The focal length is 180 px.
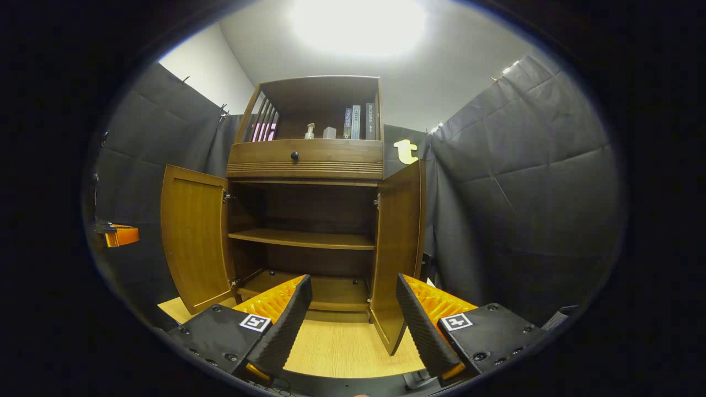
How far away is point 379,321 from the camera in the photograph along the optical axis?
16.28 inches

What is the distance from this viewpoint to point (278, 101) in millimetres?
758

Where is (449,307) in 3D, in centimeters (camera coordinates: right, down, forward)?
(5.9, 7.4, 7.9)

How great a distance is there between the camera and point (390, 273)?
15.02 inches

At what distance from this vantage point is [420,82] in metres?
1.382

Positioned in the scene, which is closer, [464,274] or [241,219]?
[241,219]

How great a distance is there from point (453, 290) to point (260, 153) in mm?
1266

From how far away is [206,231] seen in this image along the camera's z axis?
397mm

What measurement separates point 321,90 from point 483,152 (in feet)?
3.037

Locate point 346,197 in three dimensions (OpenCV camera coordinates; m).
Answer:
(-0.038, -0.030, 0.850)

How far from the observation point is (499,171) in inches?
24.97

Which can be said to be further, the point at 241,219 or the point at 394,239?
the point at 241,219

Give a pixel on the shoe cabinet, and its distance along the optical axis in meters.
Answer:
[306, 160], 0.527 meters

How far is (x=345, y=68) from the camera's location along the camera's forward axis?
122.6 cm

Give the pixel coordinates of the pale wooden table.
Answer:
(342, 347)

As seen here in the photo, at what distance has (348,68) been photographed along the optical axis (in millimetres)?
1226

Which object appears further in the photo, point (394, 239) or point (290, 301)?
point (394, 239)

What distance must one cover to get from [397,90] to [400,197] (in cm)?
172.9

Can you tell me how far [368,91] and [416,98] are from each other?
1142mm
